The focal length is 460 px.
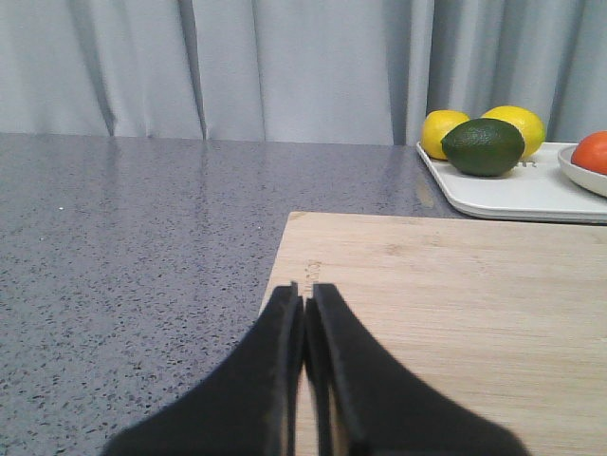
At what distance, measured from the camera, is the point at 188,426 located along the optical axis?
6.2cm

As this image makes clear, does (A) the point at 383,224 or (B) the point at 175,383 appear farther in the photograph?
(A) the point at 383,224

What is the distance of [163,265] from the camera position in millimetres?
335

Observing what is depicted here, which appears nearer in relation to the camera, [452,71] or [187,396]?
[187,396]

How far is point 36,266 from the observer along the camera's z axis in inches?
13.09

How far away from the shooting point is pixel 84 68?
0.66 m

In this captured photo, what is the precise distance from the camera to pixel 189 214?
0.43 metres

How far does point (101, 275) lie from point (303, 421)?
0.651 feet

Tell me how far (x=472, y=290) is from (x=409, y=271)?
4.0cm

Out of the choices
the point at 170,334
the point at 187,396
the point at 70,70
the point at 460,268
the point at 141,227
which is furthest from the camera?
the point at 70,70

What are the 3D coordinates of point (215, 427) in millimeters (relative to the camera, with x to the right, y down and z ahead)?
(-12, 29, 62)

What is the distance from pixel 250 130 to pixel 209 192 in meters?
0.23

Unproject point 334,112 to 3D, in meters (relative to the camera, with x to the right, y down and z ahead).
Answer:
(0.044, -0.137, 0.676)

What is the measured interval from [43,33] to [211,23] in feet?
0.78

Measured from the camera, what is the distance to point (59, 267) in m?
0.33

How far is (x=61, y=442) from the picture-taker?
0.19m

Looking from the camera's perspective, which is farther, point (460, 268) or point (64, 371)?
point (460, 268)

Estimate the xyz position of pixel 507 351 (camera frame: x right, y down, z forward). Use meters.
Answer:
(0.098, 0.070, 0.226)

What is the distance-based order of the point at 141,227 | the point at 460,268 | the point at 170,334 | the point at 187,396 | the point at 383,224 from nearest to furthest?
the point at 187,396
the point at 170,334
the point at 460,268
the point at 383,224
the point at 141,227

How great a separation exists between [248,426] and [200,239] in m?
0.32

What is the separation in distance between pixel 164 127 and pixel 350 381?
2.187 ft

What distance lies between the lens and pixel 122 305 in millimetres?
288

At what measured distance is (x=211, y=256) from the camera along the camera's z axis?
13.78 inches
